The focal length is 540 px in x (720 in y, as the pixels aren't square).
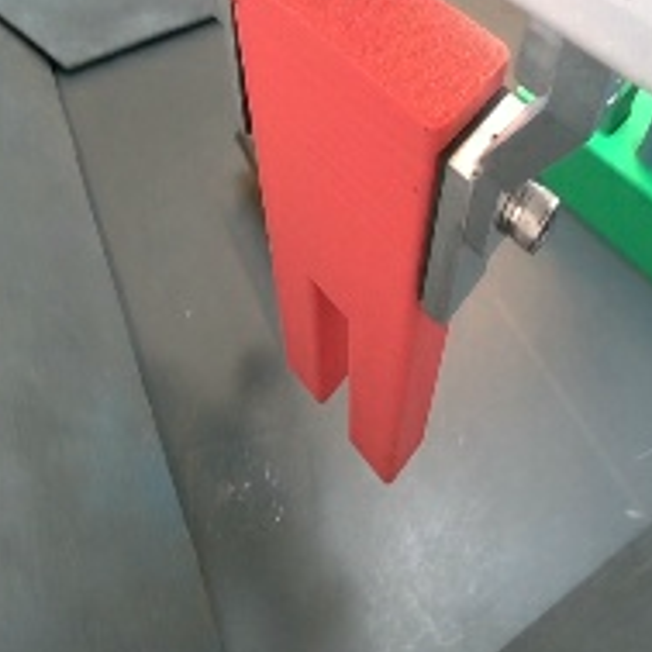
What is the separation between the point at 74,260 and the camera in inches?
14.80

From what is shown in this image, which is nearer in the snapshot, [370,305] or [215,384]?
[370,305]

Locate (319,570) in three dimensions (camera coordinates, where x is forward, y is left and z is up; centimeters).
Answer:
(31.9, 0.4, -10.7)

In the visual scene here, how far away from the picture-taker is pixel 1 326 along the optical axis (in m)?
0.305

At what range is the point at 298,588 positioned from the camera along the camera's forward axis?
1.034ft

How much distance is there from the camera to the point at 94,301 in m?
0.368

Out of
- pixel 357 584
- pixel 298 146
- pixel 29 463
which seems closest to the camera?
pixel 298 146

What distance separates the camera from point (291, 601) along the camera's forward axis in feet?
1.022

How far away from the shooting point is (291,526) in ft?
1.083

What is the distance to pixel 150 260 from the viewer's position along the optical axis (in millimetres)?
416

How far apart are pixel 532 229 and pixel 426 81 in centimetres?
3.0

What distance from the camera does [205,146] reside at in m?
0.471

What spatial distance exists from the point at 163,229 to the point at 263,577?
0.730ft

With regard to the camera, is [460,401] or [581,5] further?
[460,401]

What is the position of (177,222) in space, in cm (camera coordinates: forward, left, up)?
(43.3, 12.0, 6.3)

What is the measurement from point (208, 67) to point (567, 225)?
34.9cm

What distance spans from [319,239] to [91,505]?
0.195 metres

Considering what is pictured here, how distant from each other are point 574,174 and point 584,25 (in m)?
0.400

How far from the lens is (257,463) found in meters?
0.347

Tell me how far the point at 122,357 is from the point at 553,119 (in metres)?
0.321

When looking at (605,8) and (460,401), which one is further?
(460,401)

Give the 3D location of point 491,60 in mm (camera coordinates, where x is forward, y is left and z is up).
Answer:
(104, -33, 39)

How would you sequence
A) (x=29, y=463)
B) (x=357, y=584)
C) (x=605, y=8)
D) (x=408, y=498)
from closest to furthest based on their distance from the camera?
(x=605, y=8) → (x=29, y=463) → (x=357, y=584) → (x=408, y=498)
